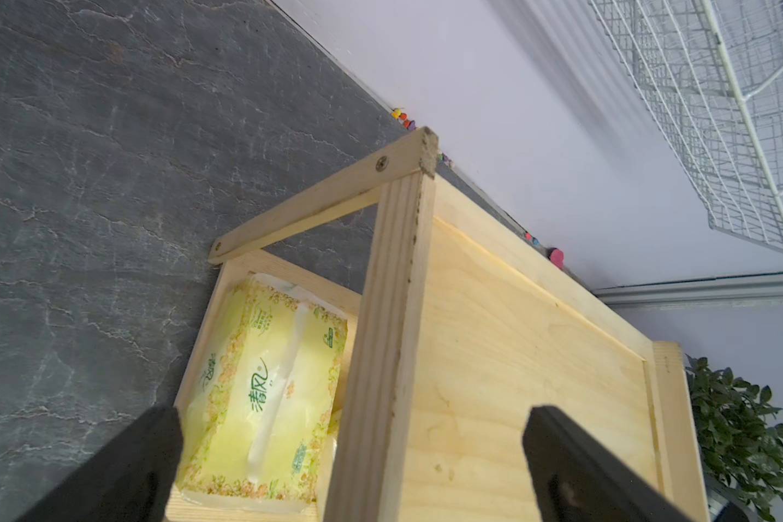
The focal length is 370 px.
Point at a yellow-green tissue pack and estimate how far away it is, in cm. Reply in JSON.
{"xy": [255, 419], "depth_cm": 24.2}
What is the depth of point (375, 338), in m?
0.116
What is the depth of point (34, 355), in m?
0.228
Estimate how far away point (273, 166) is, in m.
0.362
